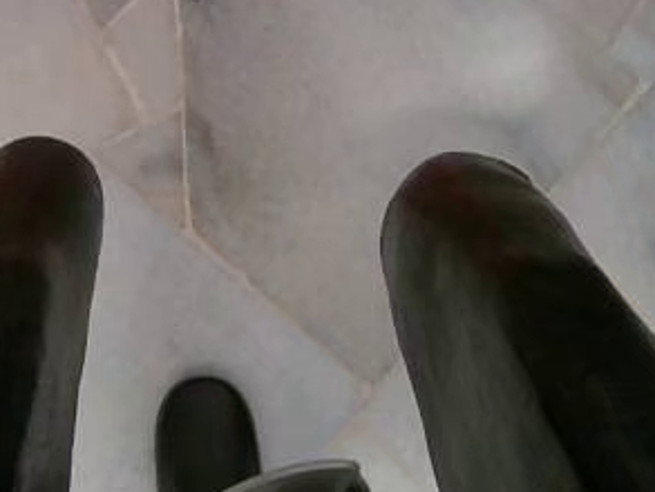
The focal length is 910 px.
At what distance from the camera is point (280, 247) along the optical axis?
25.98 inches

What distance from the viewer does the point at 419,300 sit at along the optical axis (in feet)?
0.314

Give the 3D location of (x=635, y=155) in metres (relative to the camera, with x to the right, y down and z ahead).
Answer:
(0.225, -0.069, 0.712)

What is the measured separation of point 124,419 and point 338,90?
0.282 metres

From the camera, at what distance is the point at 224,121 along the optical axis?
659mm

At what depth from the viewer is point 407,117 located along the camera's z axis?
0.683 metres

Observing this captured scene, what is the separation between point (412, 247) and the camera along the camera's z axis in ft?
0.324

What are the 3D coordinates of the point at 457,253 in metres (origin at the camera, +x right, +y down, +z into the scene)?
(0.012, 0.001, 0.088)

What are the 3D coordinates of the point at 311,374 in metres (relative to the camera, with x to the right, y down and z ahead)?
(-0.013, 0.089, 0.658)

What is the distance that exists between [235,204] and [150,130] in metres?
0.082

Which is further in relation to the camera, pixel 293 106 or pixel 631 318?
pixel 293 106

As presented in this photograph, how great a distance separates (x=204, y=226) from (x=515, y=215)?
0.572 metres

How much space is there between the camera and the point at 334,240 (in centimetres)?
66.7

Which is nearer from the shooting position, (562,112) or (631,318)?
(631,318)

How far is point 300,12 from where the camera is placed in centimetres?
67.4

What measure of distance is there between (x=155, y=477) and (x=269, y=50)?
316mm

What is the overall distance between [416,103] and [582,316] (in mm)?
622

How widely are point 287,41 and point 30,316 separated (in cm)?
62.2

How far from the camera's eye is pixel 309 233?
26.15 inches

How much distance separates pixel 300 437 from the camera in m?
0.654
